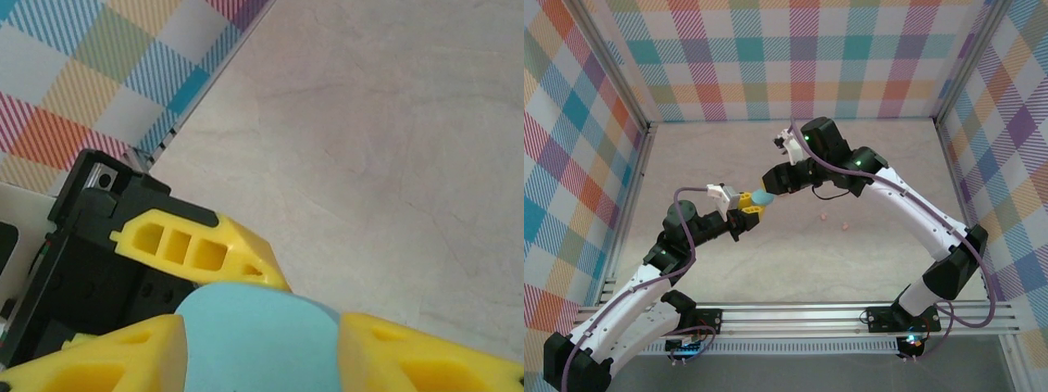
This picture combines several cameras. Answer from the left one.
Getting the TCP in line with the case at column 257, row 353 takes 0.001 m left and 0.020 m down.
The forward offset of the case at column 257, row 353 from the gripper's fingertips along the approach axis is 0.013 m.
